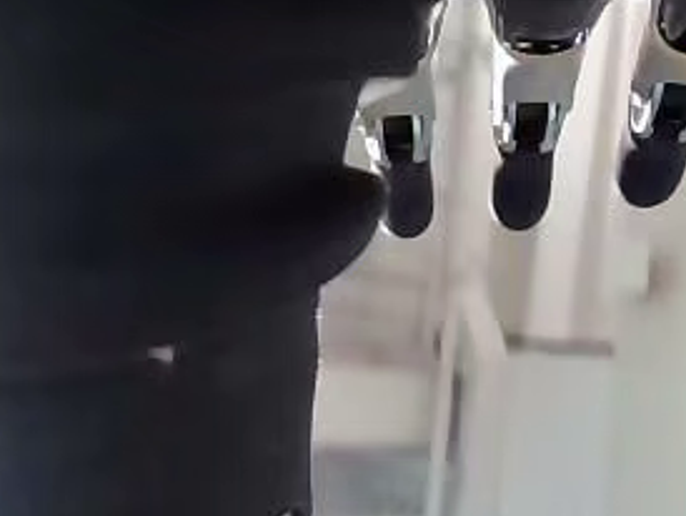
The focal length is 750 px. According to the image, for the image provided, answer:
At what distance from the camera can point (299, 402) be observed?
66 mm

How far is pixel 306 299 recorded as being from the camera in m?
0.07

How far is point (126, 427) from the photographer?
5.7 cm

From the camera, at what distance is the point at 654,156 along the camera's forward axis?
18.1cm

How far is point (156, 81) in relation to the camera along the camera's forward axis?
0.161 feet

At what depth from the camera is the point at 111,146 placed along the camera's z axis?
0.162 feet

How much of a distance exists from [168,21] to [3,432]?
3.1 cm

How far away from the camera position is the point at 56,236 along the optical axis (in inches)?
1.97

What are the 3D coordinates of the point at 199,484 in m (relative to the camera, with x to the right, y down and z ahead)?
(-0.011, 0.018, 0.060)

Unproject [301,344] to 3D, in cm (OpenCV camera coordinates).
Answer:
(-0.3, 0.7, 6.5)

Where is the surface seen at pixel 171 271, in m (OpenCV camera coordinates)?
(-0.011, 0.001, 0.053)

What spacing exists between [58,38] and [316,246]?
21 mm

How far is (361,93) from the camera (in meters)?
0.06

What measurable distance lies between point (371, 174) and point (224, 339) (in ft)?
0.06

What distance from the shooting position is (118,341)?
53 mm

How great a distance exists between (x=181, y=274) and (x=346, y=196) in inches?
0.55
